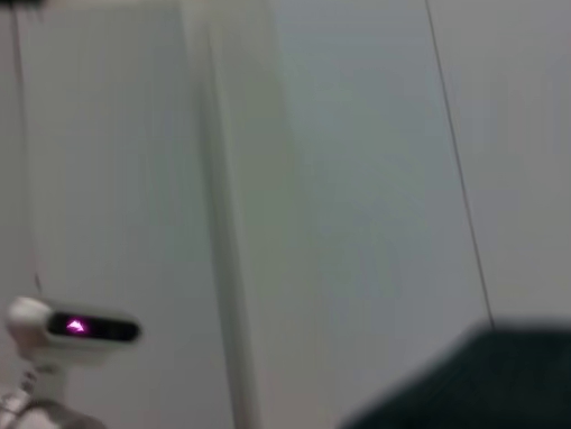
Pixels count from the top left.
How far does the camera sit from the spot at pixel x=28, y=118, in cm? 141.5 cm
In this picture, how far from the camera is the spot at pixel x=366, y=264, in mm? 960 mm
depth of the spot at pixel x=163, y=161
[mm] 1446 mm
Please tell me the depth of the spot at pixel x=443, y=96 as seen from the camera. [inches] 31.1 in
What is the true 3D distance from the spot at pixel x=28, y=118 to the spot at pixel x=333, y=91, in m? 0.731 m
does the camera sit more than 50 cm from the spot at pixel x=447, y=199 yes
